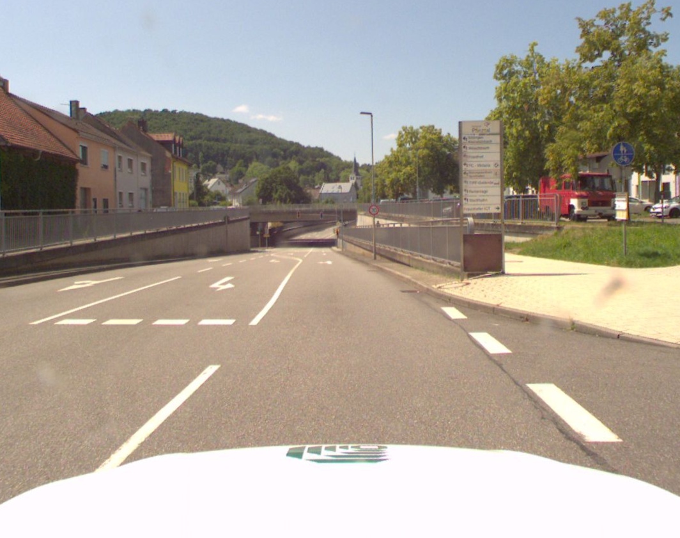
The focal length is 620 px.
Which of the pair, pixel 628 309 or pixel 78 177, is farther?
pixel 78 177

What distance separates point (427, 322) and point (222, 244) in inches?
1961

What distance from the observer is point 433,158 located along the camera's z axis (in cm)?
4712

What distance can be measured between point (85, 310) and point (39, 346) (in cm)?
343

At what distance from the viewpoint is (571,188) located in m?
28.3

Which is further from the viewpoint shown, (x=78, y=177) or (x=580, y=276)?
(x=78, y=177)

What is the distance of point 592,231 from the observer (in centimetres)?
2144

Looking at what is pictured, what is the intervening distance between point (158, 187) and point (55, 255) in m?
53.4

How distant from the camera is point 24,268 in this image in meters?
19.1

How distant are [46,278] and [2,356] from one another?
12.0 m

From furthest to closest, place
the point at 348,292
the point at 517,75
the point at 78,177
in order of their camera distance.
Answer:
the point at 78,177 → the point at 517,75 → the point at 348,292

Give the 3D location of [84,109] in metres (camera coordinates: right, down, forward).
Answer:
(-23.91, -14.73, 55.99)

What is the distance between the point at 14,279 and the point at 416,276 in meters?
11.0

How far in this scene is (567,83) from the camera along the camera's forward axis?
24.9 m

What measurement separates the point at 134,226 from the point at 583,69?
876 inches

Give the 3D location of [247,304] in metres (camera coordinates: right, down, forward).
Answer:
(-1.80, 0.65, 12.07)

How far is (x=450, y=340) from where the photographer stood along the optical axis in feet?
27.1

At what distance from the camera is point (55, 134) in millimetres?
40158

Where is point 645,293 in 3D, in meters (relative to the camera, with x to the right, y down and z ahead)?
(5.14, 0.38, 10.66)

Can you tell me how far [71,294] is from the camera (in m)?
14.1

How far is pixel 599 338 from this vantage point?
26.4ft

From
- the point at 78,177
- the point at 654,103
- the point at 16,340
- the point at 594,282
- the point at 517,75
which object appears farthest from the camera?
the point at 78,177

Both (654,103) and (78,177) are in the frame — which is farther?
(78,177)
